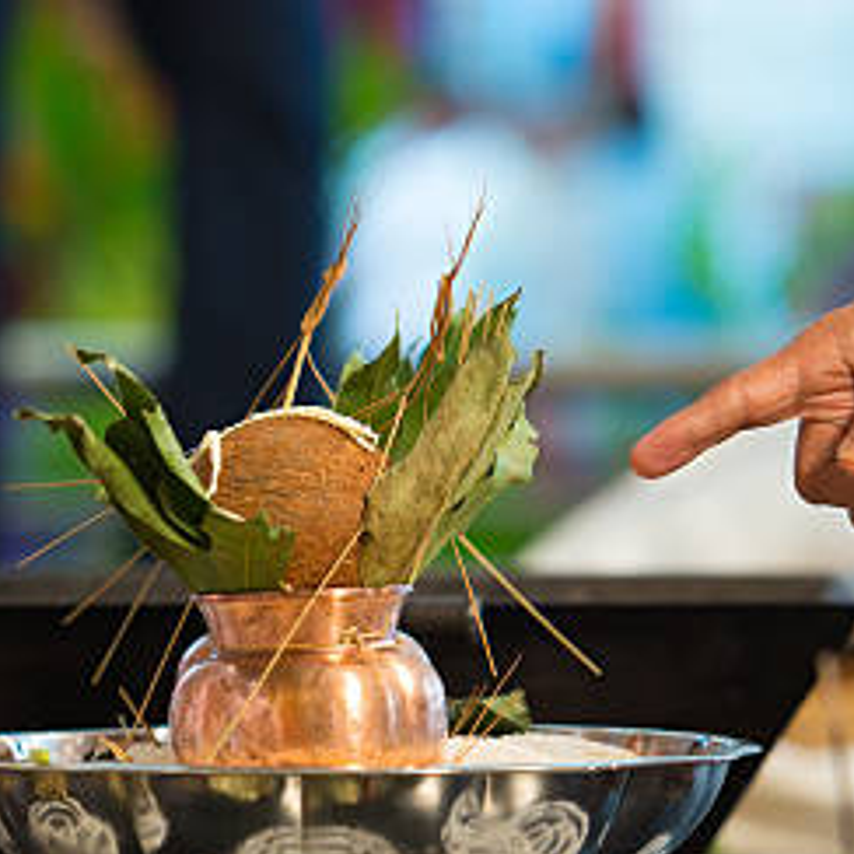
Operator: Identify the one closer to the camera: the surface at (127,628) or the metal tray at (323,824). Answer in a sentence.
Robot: Out of the surface at (127,628) and the metal tray at (323,824), closest to the camera is the metal tray at (323,824).
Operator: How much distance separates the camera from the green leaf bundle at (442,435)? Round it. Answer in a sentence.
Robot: The green leaf bundle at (442,435) has a depth from the camera of 1.9m.
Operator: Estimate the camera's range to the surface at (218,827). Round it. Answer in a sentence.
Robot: The camera sees the surface at (218,827) at a depth of 1.8m.
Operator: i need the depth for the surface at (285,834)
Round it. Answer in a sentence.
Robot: The camera is separated from the surface at (285,834) by 1.8m.
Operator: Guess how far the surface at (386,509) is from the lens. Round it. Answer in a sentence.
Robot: From where the picture was taken, the surface at (386,509) is about 1.9m away.
